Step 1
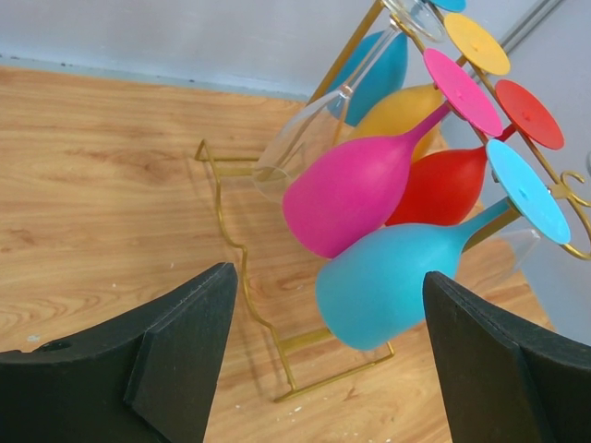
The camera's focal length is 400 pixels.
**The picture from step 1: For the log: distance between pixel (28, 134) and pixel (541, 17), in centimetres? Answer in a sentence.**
The distance is about 90.7 centimeters.

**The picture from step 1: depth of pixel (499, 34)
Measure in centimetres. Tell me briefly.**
Estimated at 80.9 centimeters.

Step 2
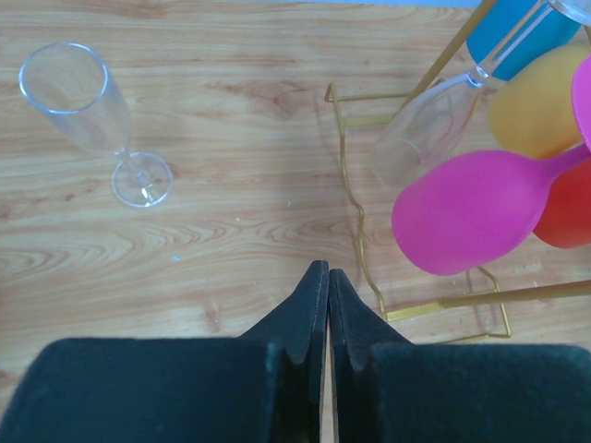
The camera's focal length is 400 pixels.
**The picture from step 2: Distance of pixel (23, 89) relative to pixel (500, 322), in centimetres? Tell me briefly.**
Best guess: 53.2 centimeters.

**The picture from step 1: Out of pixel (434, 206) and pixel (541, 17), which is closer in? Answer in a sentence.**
It's pixel (434, 206).

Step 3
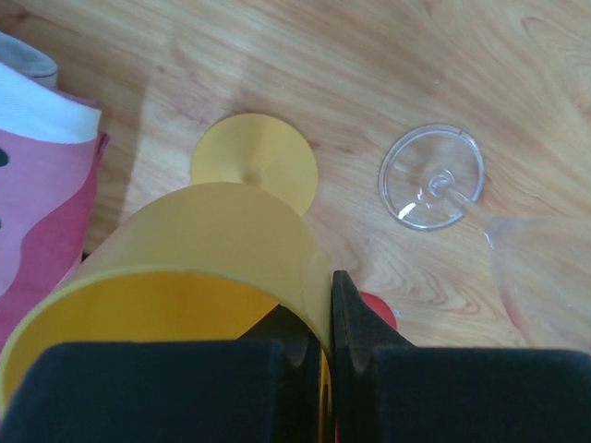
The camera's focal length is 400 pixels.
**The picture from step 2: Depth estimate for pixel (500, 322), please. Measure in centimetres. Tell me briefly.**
Roughly 48.6 centimeters.

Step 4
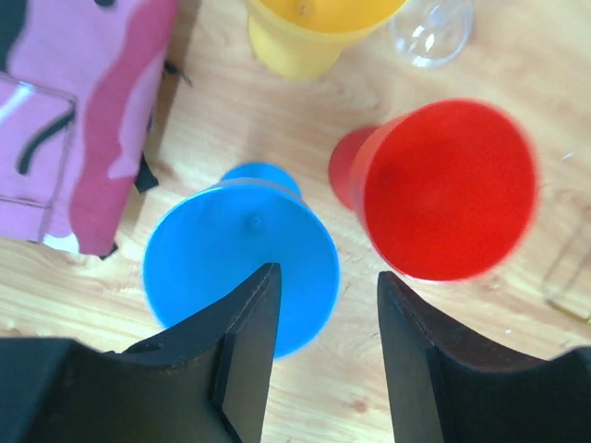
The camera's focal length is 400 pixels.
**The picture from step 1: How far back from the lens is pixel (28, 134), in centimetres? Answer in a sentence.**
It's roughly 48.1 centimeters from the lens.

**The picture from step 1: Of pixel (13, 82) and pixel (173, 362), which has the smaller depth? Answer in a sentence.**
Pixel (173, 362) is the nearer one.

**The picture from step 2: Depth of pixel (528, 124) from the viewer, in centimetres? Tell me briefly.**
31.0 centimeters, roughly.

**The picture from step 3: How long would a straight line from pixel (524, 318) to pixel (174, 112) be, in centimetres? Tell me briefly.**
28.3 centimeters

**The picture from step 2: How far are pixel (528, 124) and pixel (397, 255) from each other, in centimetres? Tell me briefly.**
Straight line: 22.8 centimeters.

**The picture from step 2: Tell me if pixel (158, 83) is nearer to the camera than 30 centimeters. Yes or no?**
No

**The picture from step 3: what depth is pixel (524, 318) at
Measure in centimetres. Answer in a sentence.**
Its depth is about 28.8 centimeters.

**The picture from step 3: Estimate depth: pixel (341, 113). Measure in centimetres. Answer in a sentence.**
It's roughly 23.0 centimeters from the lens.

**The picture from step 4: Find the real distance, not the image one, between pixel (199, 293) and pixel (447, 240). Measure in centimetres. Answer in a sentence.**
The distance is about 12.9 centimeters.

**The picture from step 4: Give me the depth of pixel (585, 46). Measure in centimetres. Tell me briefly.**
32.0 centimeters or so.

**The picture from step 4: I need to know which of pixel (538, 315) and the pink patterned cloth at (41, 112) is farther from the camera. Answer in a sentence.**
That would be pixel (538, 315).

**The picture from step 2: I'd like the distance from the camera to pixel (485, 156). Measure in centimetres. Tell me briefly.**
23.9 centimeters from the camera.

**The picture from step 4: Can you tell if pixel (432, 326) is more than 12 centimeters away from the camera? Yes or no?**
No

